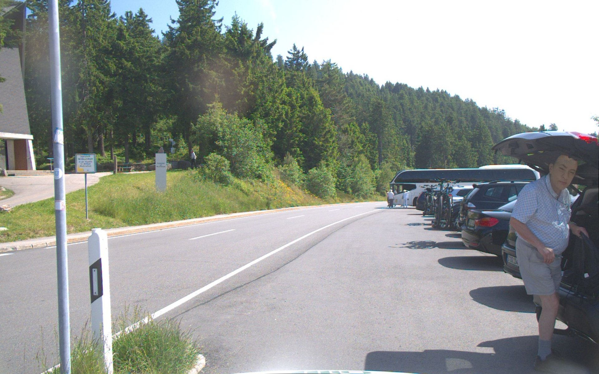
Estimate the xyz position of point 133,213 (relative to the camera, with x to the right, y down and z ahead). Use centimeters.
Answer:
(-827, 136, 2443)

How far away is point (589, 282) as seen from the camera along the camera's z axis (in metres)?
4.12

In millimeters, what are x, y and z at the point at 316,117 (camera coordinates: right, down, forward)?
(1755, -9362, 74885)

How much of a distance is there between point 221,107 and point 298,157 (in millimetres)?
24410

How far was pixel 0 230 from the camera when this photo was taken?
1660 cm

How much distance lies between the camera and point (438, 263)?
32.7 feet

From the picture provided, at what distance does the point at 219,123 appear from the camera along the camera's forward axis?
153 ft

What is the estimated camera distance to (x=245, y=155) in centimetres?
4523

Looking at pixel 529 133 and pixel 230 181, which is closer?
pixel 529 133

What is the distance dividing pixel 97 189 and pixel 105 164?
116 feet

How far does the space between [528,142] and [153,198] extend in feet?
81.1

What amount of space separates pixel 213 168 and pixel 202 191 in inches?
174

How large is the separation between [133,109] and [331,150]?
28.2 metres

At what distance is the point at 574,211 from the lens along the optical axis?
4215 mm

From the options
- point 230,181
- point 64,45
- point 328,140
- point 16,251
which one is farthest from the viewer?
point 328,140

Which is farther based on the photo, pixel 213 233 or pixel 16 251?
pixel 213 233

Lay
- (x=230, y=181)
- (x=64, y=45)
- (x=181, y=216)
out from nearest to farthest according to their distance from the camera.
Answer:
(x=64, y=45) < (x=181, y=216) < (x=230, y=181)

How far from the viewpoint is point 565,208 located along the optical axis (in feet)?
13.8

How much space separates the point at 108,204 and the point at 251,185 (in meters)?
24.2

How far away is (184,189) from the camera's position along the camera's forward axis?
3339 cm

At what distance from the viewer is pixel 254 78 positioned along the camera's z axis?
54871 millimetres

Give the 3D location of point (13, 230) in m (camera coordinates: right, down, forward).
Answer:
(-9.85, 1.51, 17.06)

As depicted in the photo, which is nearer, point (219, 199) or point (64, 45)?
point (64, 45)
